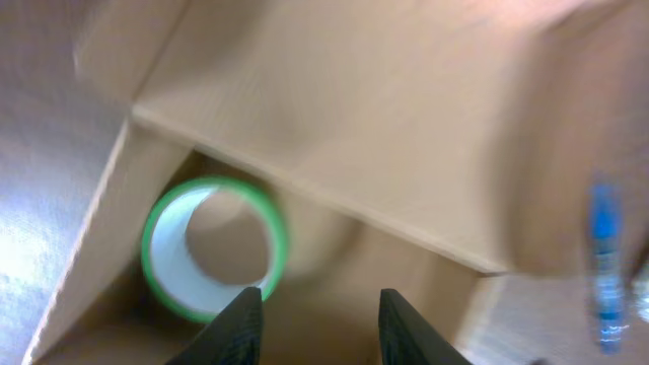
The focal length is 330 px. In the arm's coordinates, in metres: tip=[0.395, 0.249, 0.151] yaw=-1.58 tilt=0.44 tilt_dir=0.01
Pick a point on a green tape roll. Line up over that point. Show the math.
Green tape roll: pixel (190, 292)
Where the gripper would land: (324, 229)
Offset right in the image ≈ -0.089 m
Offset up in the image ≈ -0.038 m
Image right, in the arm's axes = (cos(yaw), sin(yaw)) = (cos(-1.58), sin(-1.58)) = (-0.009, -1.000)
Image up, in the arm's axes = (-sin(yaw), cos(yaw)) = (1.000, -0.009)
Move = offset right × image right + offset up × image up = -0.089 × (-0.009, -1.000) + (-0.038) × (1.000, -0.009) = (-0.037, 0.089) m
New position = tip + move = (0.395, 0.249) + (-0.037, 0.089) = (0.358, 0.338) m
Distance to move = √((-0.037)² + 0.089²) = 0.096 m
Lined up before moving (within 0.02 m)? 0.096 ≥ 0.02, so no
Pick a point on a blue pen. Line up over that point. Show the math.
Blue pen: pixel (604, 209)
Where the gripper would land: (324, 229)
Offset right in the image ≈ 0.213 m
Offset up in the image ≈ 0.016 m
Image right, in the arm's axes = (cos(yaw), sin(yaw)) = (cos(-1.58), sin(-1.58)) = (-0.009, -1.000)
Image up, in the arm's axes = (-sin(yaw), cos(yaw)) = (1.000, -0.009)
Move = offset right × image right + offset up × image up = 0.213 × (-0.009, -1.000) + 0.016 × (1.000, -0.009) = (0.014, -0.213) m
New position = tip + move = (0.395, 0.249) + (0.014, -0.213) = (0.409, 0.036) m
Distance to move = √(0.014² + (-0.213)²) = 0.213 m
Lined up before moving (within 0.02 m)? 0.213 ≥ 0.02, so no
